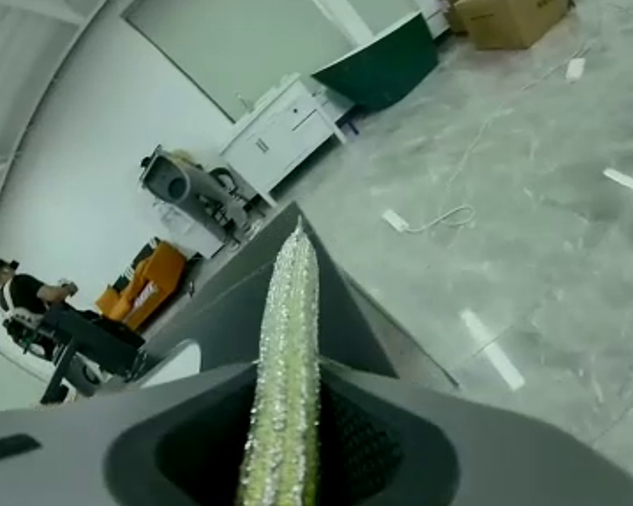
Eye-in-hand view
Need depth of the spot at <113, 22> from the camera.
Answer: approx. 170.2 centimeters
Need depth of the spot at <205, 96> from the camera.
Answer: approx. 240.1 centimeters
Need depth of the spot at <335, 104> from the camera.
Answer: approx. 262.5 centimeters
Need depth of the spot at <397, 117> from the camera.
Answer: approx. 205.1 centimeters
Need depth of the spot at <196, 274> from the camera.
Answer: approx. 299.2 centimeters
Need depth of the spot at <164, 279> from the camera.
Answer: approx. 271.2 centimeters
